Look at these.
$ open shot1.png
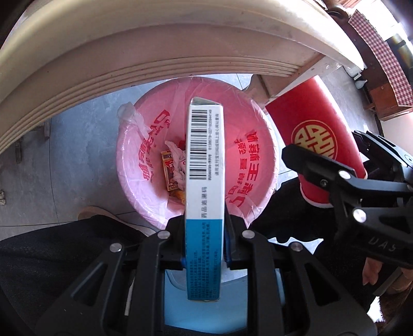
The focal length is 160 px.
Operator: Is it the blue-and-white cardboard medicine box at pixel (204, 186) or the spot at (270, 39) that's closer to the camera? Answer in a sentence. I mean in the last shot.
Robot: Of the blue-and-white cardboard medicine box at pixel (204, 186) and the spot at (270, 39), the one in front from the camera's view is the blue-and-white cardboard medicine box at pixel (204, 186).
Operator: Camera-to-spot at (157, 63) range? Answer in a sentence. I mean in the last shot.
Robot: The spot at (157, 63) is at a depth of 11.6 centimetres.
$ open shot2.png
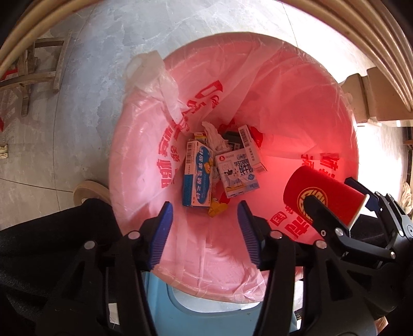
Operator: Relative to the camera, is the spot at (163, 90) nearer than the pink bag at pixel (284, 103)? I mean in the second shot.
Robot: Yep
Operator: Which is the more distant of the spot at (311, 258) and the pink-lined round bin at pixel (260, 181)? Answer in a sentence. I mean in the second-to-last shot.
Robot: Depth comparison of the spot at (311, 258) and the pink-lined round bin at pixel (260, 181): the farther is the pink-lined round bin at pixel (260, 181).
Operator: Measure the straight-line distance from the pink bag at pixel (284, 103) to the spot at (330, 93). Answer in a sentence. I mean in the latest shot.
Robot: From the pink bag at pixel (284, 103) to the spot at (330, 93) it is 7.1 centimetres.
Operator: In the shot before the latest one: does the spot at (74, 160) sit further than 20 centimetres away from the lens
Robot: Yep
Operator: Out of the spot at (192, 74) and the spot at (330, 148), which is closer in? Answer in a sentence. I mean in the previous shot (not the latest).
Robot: Between the spot at (192, 74) and the spot at (330, 148), the one that comes first in depth is the spot at (330, 148).
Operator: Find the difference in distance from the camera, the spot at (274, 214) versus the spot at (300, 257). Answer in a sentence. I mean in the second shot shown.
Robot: The extra depth of the spot at (274, 214) over the spot at (300, 257) is 17.2 centimetres.
